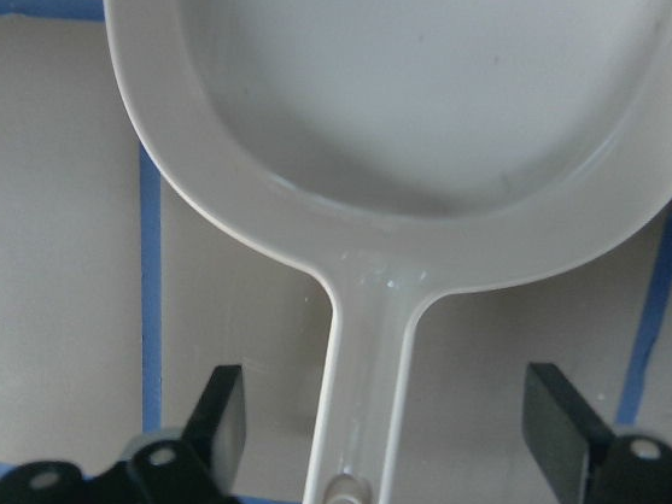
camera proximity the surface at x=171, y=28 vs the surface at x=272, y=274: the surface at x=171, y=28
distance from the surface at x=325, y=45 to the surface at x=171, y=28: 6cm
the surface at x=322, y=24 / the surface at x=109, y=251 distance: 15cm
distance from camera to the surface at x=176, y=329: 28cm
